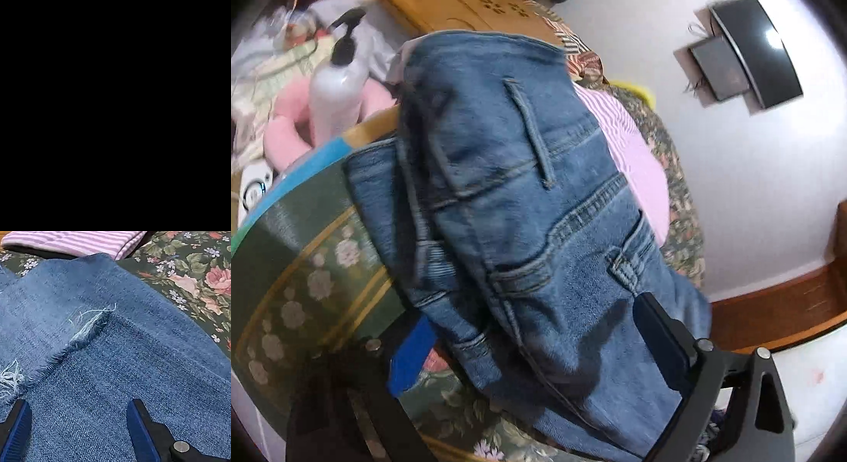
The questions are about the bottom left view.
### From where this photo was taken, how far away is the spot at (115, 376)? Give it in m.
0.132 metres

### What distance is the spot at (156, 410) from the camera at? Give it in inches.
4.7 inches

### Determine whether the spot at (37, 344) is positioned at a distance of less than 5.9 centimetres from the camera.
No

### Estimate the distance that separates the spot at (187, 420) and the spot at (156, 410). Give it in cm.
2.0 centimetres

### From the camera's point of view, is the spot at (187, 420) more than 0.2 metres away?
No

